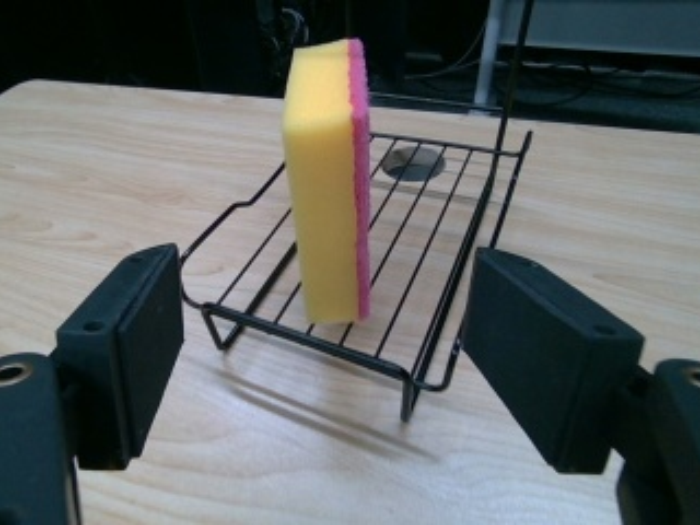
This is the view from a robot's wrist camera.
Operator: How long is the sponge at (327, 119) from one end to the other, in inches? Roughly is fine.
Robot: 5 in
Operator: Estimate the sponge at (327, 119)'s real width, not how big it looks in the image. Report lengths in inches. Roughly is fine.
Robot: 1 in
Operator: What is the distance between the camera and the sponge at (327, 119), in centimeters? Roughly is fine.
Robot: 16 cm
